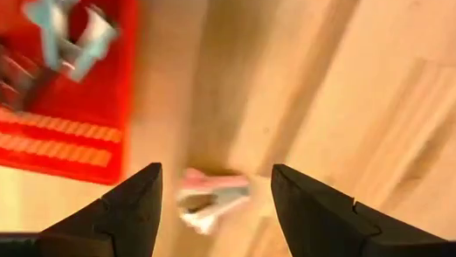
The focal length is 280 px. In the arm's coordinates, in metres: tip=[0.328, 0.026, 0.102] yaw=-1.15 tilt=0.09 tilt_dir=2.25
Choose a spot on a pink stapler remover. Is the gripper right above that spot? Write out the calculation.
Pink stapler remover: pixel (208, 197)
Where the gripper would land: (219, 106)
Error right in the picture ≈ -0.007 m
Error up in the picture ≈ -0.075 m
Picture right, in the arm's axes = (cos(yaw), sin(yaw)) = (cos(-1.15), sin(-1.15)) = (0.408, -0.913)
Picture up, in the arm's axes = (-sin(yaw), cos(yaw)) = (0.913, 0.408)
Move = error right × picture right + error up × picture up = -0.007 × (0.408, -0.913) + (-0.075) × (0.913, 0.408) = (-0.071, -0.024) m
Goal = tip + move = (0.328, 0.026) + (-0.071, -0.024) = (0.257, 0.002) m
Distance to move = √((-0.071)² + (-0.024)²) = 0.075 m
Lined up (within 0.02 m)? 0.075 ≥ 0.02, so no
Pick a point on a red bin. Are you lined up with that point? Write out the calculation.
Red bin: pixel (17, 104)
Where the gripper would land: (219, 106)
Error right in the picture ≈ -0.140 m
Error up in the picture ≈ 0.007 m
Picture right, in the arm's axes = (cos(yaw), sin(yaw)) = (cos(-1.15), sin(-1.15)) = (0.408, -0.913)
Picture up, in the arm's axes = (-sin(yaw), cos(yaw)) = (0.913, 0.408)
Move = error right × picture right + error up × picture up = -0.140 × (0.408, -0.913) + 0.007 × (0.913, 0.408) = (-0.051, 0.131) m
Goal = tip + move = (0.328, 0.026) + (-0.051, 0.131) = (0.277, 0.157) m
Distance to move = √((-0.051)² + 0.131²) = 0.141 m
Lined up (within 0.02 m)? 0.141 ≥ 0.02, so no
